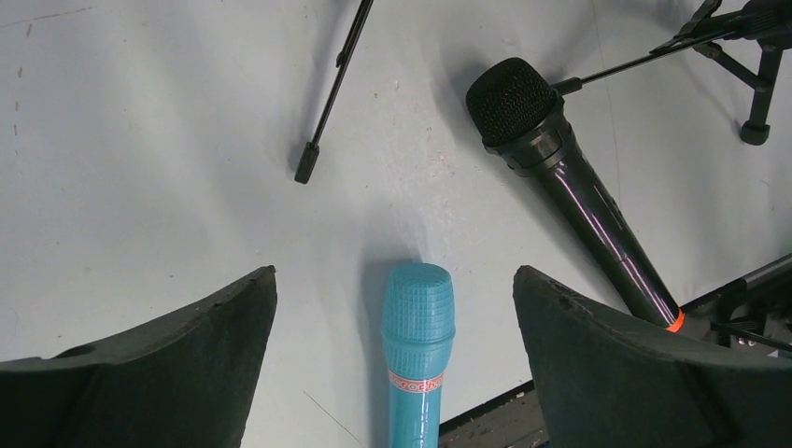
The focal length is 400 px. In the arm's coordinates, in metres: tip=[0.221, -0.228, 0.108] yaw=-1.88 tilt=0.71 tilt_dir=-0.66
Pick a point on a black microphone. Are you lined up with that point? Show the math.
Black microphone: at (516, 105)
Where the gripper would land if lowered vertically: (350, 223)
Offset right in the picture: about 0.082 m
Offset up in the picture: about 0.067 m
Picture right, in the arm's axes = (cos(yaw), sin(yaw)) = (cos(-1.88), sin(-1.88)) = (-0.304, -0.953)
Picture up, in the arm's axes = (-sin(yaw), cos(yaw)) = (0.953, -0.304)
Move = offset right * picture right + offset up * picture up = 0.082 * (-0.304, -0.953) + 0.067 * (0.953, -0.304) = (0.039, -0.099) m
Target = tip + move = (0.221, -0.228) + (0.039, -0.099) = (0.260, -0.327) m
Distance to move = sqrt(0.039^2 + (-0.099)^2) = 0.106 m
Lined up (within 0.02 m)? 0.106 >= 0.02, so no
